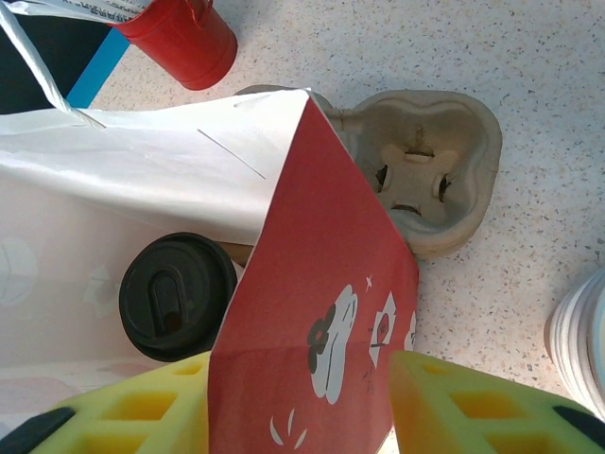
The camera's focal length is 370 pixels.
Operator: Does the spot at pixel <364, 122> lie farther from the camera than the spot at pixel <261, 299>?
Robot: Yes.
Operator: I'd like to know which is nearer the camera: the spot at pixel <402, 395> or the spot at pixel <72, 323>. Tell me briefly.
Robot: The spot at pixel <402, 395> is nearer the lens.
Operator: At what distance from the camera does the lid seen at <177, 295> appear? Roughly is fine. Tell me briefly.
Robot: It's roughly 0.24 metres from the lens.
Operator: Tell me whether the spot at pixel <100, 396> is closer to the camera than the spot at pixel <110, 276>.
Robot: Yes.
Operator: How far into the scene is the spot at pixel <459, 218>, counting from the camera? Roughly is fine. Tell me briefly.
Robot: That's 0.23 metres.
